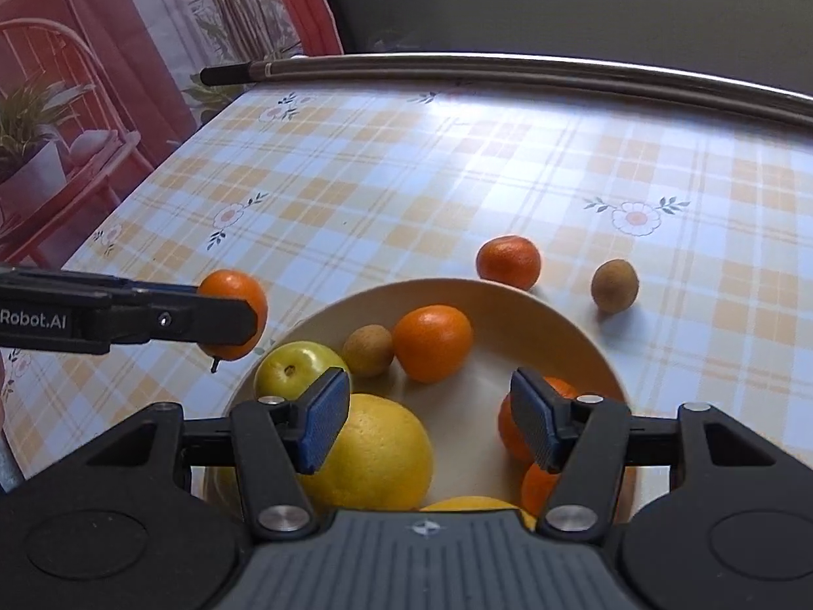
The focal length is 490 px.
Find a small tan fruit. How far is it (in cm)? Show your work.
Pixel: (613, 287)
Endpoints: (603, 264), (626, 309)
Span in pixels = √((626 − 603)² + (309 − 264)²) = 51 px
Actual span ≈ 2.5 cm
Depth = focal length × actual span / span in pixels = 490 × 2.5 / 51 = 24.0 cm
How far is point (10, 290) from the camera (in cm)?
10.1
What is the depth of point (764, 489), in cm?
5.3
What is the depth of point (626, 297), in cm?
23.0
